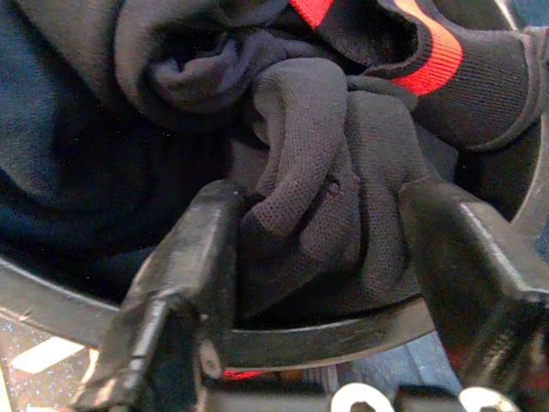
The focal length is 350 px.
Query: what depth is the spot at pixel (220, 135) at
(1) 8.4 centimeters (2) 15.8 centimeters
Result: 2
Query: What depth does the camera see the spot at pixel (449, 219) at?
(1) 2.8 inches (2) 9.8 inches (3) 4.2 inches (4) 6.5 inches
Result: 1
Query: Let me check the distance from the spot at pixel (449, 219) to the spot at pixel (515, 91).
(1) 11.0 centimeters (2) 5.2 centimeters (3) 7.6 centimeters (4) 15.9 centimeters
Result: 1
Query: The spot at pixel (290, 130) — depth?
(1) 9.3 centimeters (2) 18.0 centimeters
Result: 1
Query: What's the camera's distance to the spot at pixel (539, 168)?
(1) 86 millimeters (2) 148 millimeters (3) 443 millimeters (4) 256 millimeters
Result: 2
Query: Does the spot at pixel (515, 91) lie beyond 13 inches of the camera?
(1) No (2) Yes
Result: 1
